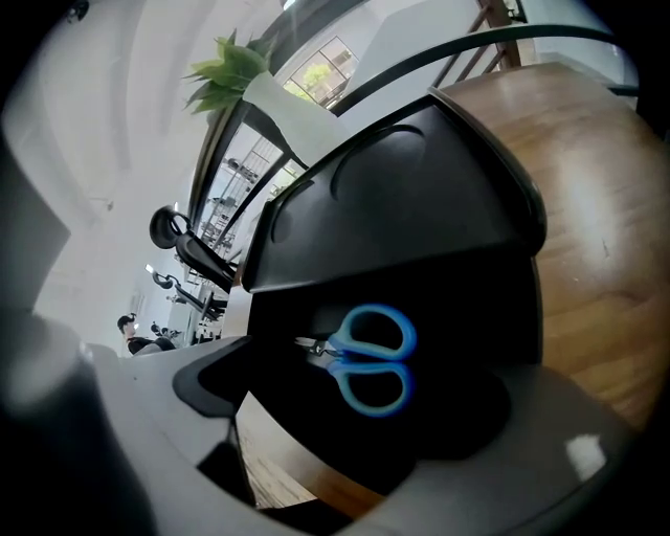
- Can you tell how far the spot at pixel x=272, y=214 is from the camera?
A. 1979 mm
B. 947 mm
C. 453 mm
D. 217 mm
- D. 217 mm
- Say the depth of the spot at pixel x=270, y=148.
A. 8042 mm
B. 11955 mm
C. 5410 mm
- C. 5410 mm
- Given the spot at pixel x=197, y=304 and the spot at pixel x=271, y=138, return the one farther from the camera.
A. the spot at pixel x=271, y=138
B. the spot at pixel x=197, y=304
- B. the spot at pixel x=197, y=304
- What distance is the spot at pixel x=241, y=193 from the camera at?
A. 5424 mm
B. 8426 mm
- A. 5424 mm
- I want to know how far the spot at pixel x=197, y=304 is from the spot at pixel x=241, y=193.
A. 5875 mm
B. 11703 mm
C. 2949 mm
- A. 5875 mm
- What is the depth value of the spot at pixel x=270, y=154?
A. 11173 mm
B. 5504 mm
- B. 5504 mm
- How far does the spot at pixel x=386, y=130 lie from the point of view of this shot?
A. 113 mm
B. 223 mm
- A. 113 mm
